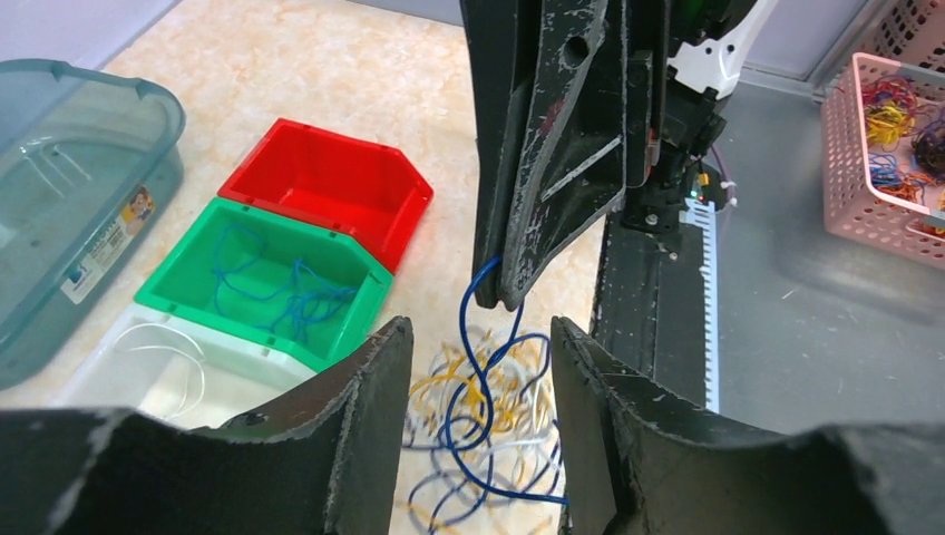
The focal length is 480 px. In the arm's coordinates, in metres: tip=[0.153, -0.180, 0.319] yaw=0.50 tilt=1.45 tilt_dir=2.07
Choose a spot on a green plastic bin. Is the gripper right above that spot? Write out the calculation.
Green plastic bin: pixel (244, 242)
Where the gripper would land: (470, 490)
Error right in the picture ≈ -0.232 m
Error up in the picture ≈ 0.220 m
Picture right, in the arm's axes = (cos(yaw), sin(yaw)) = (cos(0.50), sin(0.50)) = (0.878, 0.479)
Picture up, in the arm's axes = (-sin(yaw), cos(yaw)) = (-0.479, 0.878)
Move = error right * picture right + error up * picture up = -0.232 * (0.878, 0.479) + 0.220 * (-0.479, 0.878) = (-0.309, 0.082) m
Goal = tip + move = (0.153, -0.180) + (-0.309, 0.082) = (-0.156, -0.098) m
Distance to move = sqrt((-0.309)^2 + 0.082^2) = 0.320 m
Lined up (within 0.02 m)? 0.320 >= 0.02, so no
